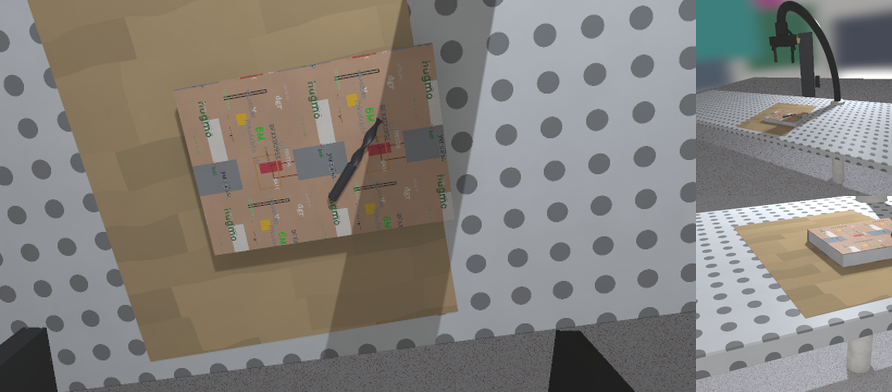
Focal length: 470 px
Of the book at (306, 143) and the surface at (113, 388), the camera is closer to the book at (306, 143).
The book at (306, 143) and the surface at (671, 370) are 1202 millimeters apart.
From where the picture was taken, the surface at (145, 390) is about 1209 millimeters away.
